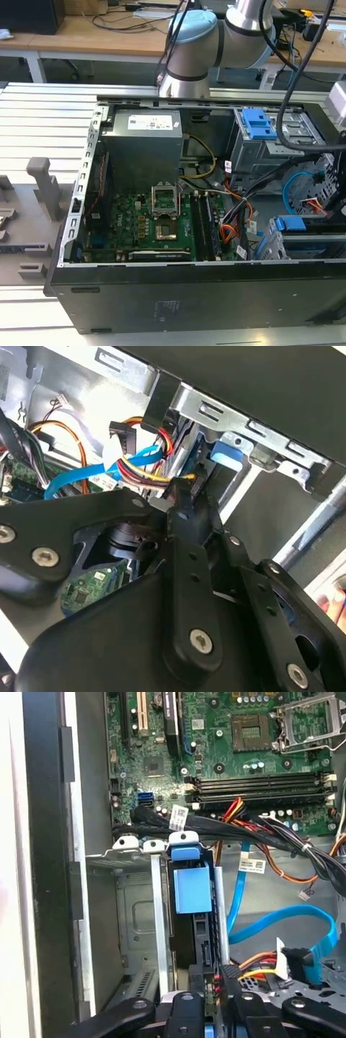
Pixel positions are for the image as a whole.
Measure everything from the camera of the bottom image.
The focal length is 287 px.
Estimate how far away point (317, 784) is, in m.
0.304
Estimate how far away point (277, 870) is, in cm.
30.2
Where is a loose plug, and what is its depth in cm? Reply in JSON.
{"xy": [291, 958], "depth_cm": 13.0}
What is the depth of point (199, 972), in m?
0.149
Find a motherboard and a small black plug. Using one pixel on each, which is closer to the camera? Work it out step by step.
Motherboard: pixel (253, 750), depth ≈ 31.4 cm
Small black plug: pixel (227, 972), depth ≈ 14.5 cm
Compare the depths: 14.5 < 31.4
Closer to the camera: small black plug
